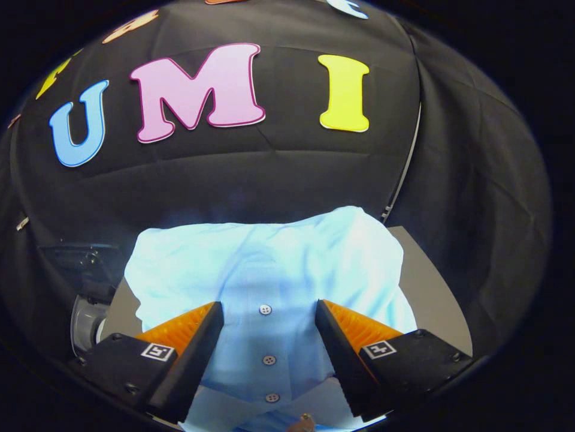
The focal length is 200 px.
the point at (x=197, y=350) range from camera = 0.07 metres
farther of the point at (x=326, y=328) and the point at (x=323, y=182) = the point at (x=323, y=182)
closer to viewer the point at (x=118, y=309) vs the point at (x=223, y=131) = the point at (x=118, y=309)
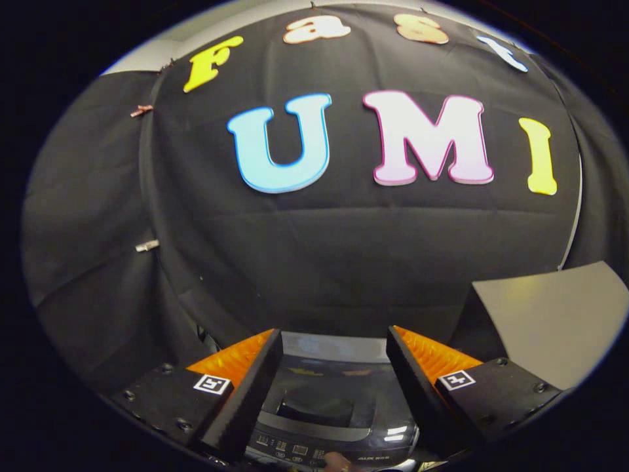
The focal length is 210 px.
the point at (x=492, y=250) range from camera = 0.50 metres
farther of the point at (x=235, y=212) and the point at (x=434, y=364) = the point at (x=235, y=212)
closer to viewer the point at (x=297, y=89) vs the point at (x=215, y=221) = the point at (x=297, y=89)
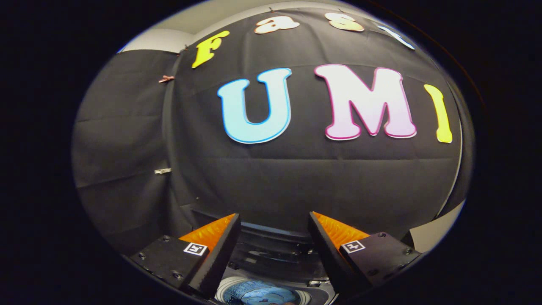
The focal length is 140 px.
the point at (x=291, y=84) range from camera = 0.42 metres
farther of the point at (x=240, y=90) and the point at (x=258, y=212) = the point at (x=258, y=212)
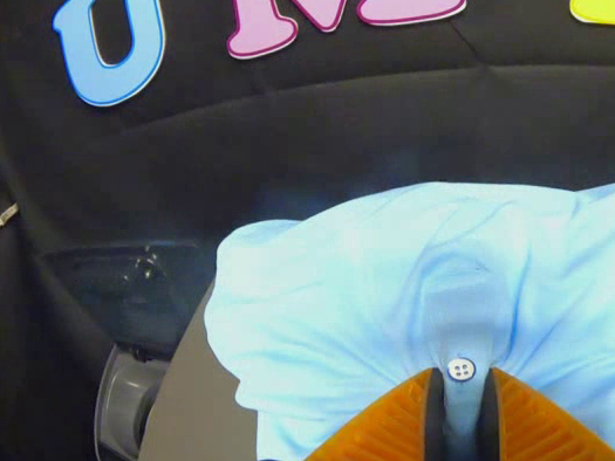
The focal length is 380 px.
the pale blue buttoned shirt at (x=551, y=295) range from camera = 0.14 metres
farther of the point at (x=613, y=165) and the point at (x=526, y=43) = the point at (x=613, y=165)
